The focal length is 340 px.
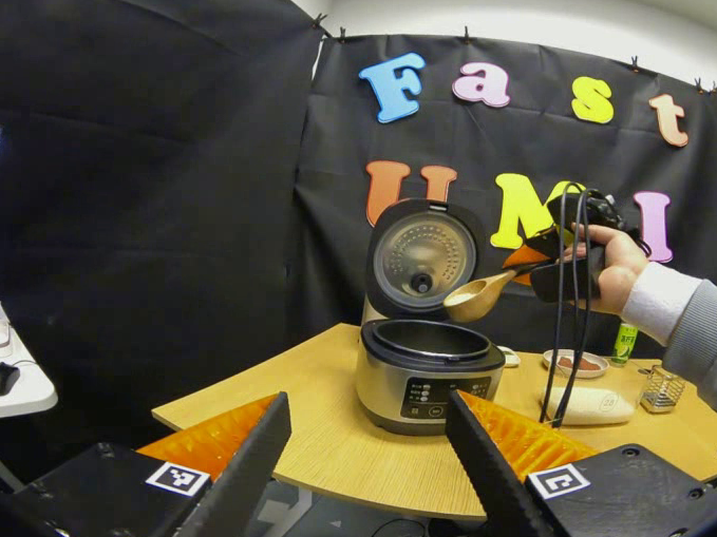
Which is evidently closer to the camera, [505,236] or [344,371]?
[344,371]

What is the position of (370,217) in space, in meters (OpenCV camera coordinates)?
(0.041, -0.207, 1.197)

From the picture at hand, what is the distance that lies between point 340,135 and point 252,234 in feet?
1.781

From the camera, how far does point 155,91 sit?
2.183 feet

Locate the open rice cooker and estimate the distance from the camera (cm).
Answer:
(429, 374), 42.5 cm

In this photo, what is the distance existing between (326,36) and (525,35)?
907mm

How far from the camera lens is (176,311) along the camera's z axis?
0.901 m

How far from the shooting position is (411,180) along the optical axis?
116.6 centimetres

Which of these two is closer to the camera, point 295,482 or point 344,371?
point 295,482

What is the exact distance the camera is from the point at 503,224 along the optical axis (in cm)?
109.0

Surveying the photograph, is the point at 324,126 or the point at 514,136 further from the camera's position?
the point at 324,126

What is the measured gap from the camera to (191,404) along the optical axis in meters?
0.446

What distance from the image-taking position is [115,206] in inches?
27.03

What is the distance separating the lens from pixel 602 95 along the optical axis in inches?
36.17

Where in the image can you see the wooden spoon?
(477,294)

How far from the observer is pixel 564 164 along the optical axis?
101.5 cm

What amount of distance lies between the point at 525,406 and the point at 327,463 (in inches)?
16.30

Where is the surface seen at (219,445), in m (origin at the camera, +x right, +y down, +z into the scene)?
(-0.051, 0.073, 0.098)

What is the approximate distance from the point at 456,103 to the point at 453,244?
0.846 m
